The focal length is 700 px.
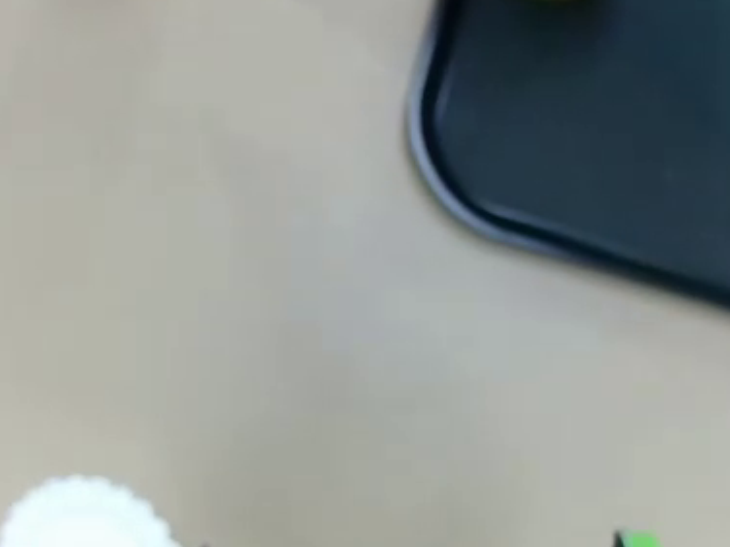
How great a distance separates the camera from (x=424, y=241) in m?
0.327

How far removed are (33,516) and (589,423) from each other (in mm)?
276

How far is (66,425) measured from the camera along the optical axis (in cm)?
31.3

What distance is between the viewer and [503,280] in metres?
0.327

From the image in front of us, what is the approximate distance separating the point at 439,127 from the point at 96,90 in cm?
16.9

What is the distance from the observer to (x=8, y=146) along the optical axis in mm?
324

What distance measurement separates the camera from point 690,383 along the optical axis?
1.070 feet

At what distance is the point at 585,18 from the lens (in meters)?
0.336

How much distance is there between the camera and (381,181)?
0.329 meters

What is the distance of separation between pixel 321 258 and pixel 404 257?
38 mm

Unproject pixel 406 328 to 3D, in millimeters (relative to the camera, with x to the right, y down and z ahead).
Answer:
(19, 25, 323)

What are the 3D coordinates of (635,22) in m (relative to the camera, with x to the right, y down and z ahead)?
(0.141, -0.133, 0.337)

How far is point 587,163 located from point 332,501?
0.658 ft

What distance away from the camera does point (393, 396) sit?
320 mm

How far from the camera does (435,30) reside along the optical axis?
0.327m

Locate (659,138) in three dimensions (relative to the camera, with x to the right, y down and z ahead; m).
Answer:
(0.147, -0.070, 0.332)

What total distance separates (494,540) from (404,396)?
0.271ft

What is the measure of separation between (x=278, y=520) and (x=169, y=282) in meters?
0.122
